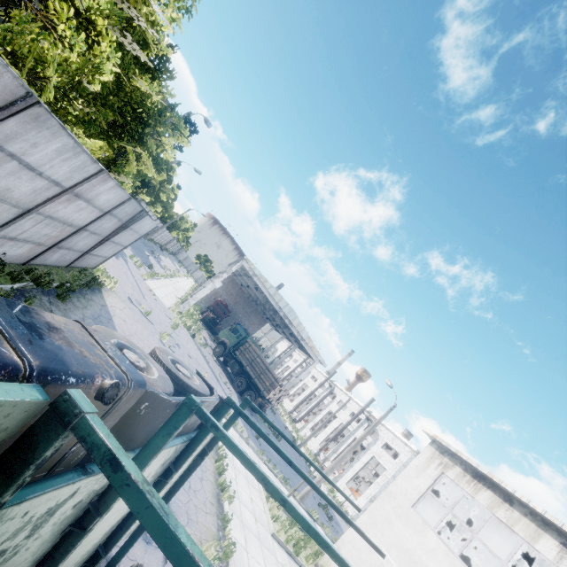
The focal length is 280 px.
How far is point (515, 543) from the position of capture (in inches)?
609

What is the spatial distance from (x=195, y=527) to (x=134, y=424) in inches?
255

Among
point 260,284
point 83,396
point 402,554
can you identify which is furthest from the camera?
point 260,284

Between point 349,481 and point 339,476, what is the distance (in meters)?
1.72

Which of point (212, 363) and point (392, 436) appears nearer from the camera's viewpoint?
point (212, 363)

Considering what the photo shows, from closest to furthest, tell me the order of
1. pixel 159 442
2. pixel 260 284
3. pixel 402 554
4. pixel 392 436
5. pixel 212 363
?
pixel 159 442 → pixel 402 554 → pixel 212 363 → pixel 260 284 → pixel 392 436

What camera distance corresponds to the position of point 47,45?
17.5 feet

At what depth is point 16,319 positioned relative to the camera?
165 centimetres

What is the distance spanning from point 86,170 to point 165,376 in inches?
209

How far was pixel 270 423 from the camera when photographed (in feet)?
16.5

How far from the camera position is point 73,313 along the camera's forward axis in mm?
9266

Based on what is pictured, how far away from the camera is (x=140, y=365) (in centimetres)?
346

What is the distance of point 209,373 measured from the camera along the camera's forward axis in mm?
20750

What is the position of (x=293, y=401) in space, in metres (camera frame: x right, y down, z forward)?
(2.17, 25.15, 60.28)

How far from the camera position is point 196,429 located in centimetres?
513

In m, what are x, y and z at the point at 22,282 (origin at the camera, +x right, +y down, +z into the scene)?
(-7.00, -0.04, 7.61)

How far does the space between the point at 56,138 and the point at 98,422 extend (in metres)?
5.78

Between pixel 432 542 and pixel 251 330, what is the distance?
3989 centimetres

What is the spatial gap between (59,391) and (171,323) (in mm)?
20574

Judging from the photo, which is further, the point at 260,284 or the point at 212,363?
the point at 260,284

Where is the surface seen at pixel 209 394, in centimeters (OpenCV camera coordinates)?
(-129, 194, 495)

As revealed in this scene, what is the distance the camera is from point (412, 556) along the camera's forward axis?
1091cm

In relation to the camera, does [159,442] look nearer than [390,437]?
Yes
